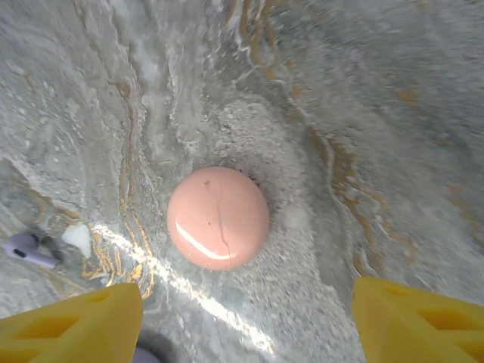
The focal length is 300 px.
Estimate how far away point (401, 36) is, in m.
0.127
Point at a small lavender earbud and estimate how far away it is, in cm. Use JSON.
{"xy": [20, 246], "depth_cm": 16.9}
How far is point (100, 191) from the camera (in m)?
0.167
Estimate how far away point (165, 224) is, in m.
0.161
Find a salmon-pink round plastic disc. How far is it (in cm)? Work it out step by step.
Location: (217, 208)
Opposite edges: (182, 182), (254, 254)
Apparent size = √((254 − 182)² + (254 − 182)²) = 102 px
Physical size ≈ 4.7 cm
Distance from the camera = focal length × physical size ÷ apparent size = 300 × 4.7 ÷ 102 = 13.8 cm
